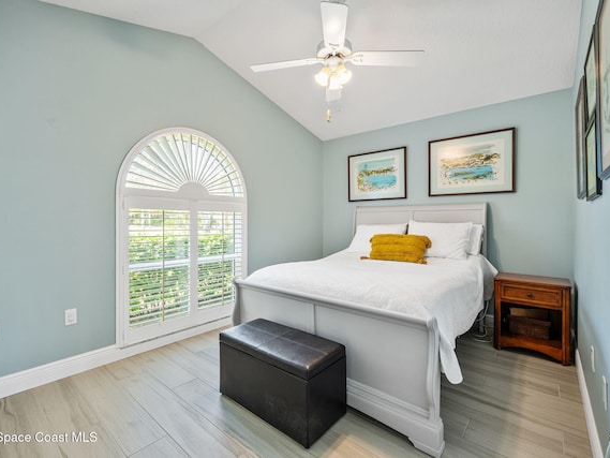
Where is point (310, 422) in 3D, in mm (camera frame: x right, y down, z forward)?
(26, 1000, 1592)

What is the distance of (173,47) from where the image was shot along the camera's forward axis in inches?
115

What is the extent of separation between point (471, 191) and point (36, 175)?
403cm

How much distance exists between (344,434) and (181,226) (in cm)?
221

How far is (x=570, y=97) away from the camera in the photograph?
9.73 feet

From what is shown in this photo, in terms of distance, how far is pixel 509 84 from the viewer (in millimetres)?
3045

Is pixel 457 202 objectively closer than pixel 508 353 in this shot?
No

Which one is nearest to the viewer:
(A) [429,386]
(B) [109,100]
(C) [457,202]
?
(A) [429,386]

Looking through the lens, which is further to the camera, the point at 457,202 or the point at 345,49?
the point at 457,202

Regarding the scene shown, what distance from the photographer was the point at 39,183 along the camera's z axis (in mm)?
2148

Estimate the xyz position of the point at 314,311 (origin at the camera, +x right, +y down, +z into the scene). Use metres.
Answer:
(0.06, 0.56, 2.09)

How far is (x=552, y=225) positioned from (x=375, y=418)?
2.64 meters

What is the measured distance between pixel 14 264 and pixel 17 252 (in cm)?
8

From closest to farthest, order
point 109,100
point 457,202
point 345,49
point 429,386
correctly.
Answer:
point 429,386
point 345,49
point 109,100
point 457,202

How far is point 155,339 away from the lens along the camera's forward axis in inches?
110

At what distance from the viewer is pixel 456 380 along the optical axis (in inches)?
62.3

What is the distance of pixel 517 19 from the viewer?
2.37 m

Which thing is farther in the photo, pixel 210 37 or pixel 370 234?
pixel 370 234

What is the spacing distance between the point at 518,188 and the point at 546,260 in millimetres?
762

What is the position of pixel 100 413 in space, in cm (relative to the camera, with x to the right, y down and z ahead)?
(-127, 114, 185)

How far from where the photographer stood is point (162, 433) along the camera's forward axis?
66.7 inches

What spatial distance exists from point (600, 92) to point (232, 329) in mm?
2246

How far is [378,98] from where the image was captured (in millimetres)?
3549
